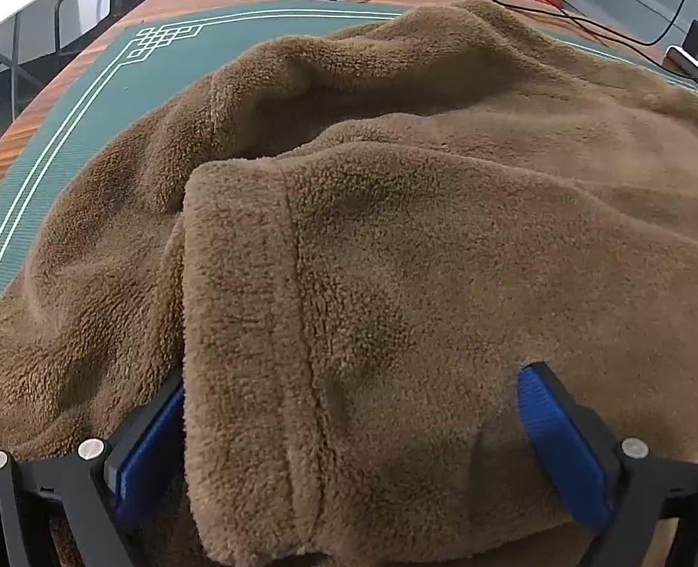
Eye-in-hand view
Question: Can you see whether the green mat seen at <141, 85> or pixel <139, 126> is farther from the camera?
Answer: I think the green mat seen at <141, 85>.

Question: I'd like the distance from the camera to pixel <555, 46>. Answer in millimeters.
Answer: It's about 181 mm away.

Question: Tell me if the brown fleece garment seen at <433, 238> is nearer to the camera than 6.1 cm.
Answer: No

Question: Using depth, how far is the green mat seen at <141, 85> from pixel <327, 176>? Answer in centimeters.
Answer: About 21.6 cm, straight-line.

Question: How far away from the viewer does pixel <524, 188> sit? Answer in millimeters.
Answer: The camera is 124 mm from pixel <524, 188>.

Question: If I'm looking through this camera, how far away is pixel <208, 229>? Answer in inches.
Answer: Roughly 3.6 in.

